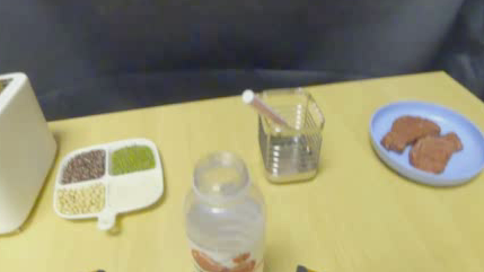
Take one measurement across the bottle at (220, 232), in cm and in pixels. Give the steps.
True size ≈ 5.9 cm
Edge pixels: (185, 232), (265, 232)
Size in the image = 265 - 185 = 80 px
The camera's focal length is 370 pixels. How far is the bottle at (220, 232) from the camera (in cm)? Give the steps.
Distance from the camera = focal length * true size / size in the image = 370 * 5.9 / 80 = 27.3 cm
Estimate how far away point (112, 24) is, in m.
0.705
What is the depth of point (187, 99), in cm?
83.3
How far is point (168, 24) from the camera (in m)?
0.714
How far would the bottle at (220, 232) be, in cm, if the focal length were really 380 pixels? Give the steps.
Distance from the camera = focal length * true size / size in the image = 380 * 5.9 / 80 = 28.0 cm
